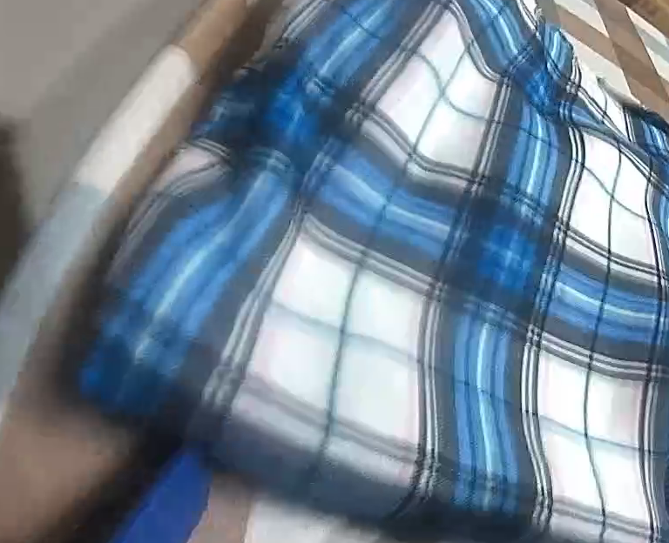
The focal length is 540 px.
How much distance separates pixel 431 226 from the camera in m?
0.169

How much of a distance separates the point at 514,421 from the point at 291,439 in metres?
0.066

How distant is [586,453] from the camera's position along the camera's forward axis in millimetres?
143

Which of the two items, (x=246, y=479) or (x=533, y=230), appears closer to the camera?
(x=246, y=479)

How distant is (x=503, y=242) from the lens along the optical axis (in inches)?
6.81

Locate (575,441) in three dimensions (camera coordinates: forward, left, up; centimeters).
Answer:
(14.5, -7.2, -5.2)

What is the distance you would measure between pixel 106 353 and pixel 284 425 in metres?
0.044

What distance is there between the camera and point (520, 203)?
17.9 cm

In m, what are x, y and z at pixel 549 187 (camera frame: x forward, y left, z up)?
(0.186, -0.078, 0.032)

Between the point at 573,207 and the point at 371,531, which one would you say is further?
the point at 573,207

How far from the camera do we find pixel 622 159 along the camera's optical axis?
8.46 inches

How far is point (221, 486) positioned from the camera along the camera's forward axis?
0.127m

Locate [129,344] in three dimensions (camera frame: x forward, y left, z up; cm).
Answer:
(11.3, 4.6, -1.5)

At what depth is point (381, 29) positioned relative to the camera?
0.608 feet

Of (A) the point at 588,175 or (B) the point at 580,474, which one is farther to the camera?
(A) the point at 588,175

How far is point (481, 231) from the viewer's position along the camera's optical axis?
0.569 ft

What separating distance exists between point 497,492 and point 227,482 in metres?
0.070

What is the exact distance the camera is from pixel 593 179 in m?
0.199

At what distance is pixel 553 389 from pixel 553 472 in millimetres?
29

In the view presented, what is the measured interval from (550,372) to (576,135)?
111mm

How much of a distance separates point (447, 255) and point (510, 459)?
0.218ft
